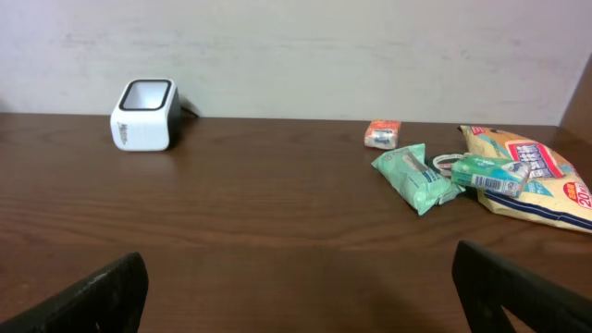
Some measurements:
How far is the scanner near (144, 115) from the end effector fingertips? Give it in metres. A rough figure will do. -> 0.45 metres in a straight line.
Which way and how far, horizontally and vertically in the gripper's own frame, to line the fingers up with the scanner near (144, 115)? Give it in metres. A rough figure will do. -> To center the scanner near (144, 115) on the tool axis, the gripper moves 0.23 metres to the left and 0.05 metres down.
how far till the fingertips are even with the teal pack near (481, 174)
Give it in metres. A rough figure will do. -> 0.24 metres or so.
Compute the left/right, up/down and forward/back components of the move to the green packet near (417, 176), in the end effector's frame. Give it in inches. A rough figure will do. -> The fingertips will meet the green packet near (417, 176) after a gripper-frame move of 6 inches to the right, 4 inches down and 11 inches forward.
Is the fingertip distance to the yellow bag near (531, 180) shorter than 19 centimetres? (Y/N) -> N
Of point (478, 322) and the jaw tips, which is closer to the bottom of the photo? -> Point (478, 322) is nearer the bottom of the photo than the jaw tips.
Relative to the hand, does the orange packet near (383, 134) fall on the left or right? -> My answer: right.
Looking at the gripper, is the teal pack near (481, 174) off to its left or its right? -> That's right.
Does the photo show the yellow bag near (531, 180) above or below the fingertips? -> The yellow bag near (531, 180) appears above the fingertips in the photo.
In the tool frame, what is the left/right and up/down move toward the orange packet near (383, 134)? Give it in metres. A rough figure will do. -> It's 0.15 metres to the right and 0.09 metres down.
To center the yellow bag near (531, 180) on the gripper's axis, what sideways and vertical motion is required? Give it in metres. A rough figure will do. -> Aligning the claw with the yellow bag near (531, 180) in the tool frame takes 0.29 metres to the right and 0.10 metres down.
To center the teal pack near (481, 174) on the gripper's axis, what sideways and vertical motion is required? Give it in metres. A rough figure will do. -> To center the teal pack near (481, 174) on the tool axis, the gripper moves 0.22 metres to the right and 0.08 metres down.
